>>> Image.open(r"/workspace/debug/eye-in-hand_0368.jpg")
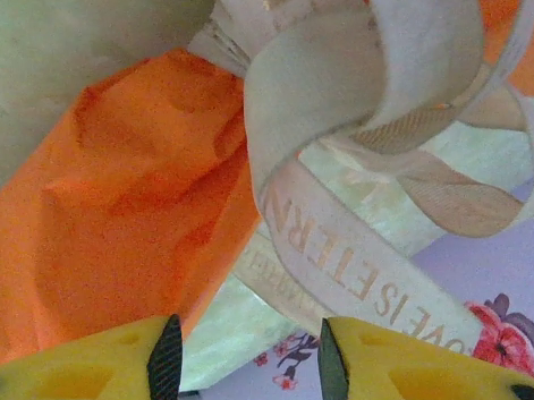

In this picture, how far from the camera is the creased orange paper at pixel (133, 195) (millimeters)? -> 99
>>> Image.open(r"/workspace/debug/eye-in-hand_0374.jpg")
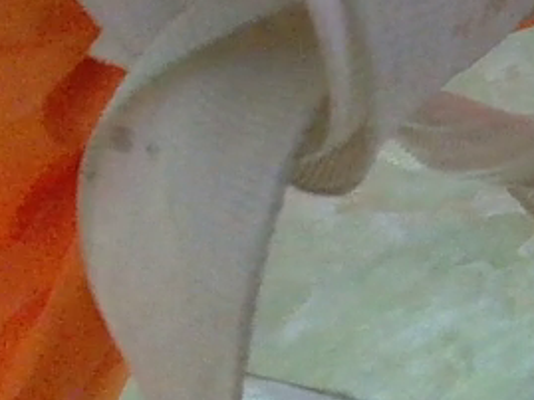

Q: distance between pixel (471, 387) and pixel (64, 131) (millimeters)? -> 330
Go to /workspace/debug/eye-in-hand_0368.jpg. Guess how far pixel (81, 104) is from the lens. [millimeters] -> 100
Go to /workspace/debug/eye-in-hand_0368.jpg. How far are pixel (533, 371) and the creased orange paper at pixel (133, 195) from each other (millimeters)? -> 569
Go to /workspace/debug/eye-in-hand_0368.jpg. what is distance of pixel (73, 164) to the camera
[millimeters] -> 93
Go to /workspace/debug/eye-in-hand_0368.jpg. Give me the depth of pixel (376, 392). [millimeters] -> 66
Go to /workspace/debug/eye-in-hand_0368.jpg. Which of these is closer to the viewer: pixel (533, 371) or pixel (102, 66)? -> pixel (102, 66)
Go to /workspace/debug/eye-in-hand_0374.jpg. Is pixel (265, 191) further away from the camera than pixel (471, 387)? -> no
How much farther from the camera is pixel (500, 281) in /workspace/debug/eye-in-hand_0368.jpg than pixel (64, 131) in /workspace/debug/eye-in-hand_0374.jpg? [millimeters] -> 473
